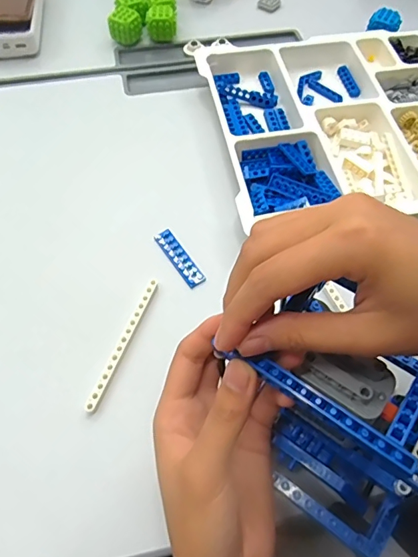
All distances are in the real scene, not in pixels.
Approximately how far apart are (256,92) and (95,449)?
1.312 feet

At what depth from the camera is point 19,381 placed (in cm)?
38.2

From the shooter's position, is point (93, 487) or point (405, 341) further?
point (93, 487)

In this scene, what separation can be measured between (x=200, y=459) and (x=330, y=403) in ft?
0.229

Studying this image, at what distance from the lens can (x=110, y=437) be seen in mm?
361

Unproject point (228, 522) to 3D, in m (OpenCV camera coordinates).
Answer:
(0.010, 0.121, 0.234)

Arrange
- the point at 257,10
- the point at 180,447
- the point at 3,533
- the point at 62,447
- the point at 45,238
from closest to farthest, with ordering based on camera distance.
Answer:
the point at 180,447 → the point at 3,533 → the point at 62,447 → the point at 45,238 → the point at 257,10

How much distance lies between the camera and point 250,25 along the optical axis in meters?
0.590

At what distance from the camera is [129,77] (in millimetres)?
538

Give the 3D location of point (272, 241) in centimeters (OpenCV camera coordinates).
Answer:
(2.9, -1.7, 20.7)

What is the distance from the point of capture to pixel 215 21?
1.935 ft

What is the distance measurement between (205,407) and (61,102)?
41.9cm

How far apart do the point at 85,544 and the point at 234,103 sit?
433mm

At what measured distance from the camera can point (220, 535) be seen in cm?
23.1

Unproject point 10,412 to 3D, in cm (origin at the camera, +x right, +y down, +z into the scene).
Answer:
(-15.7, 10.5, 36.9)

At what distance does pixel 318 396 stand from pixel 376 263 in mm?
76

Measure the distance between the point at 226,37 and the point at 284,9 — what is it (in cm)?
12.5

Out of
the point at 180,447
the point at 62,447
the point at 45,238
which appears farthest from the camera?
the point at 45,238

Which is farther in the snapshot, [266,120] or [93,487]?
[266,120]

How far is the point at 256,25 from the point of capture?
597 millimetres

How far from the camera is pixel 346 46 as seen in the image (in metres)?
0.526

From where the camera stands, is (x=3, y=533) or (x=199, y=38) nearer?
(x=3, y=533)

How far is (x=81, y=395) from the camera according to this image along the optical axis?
379 mm
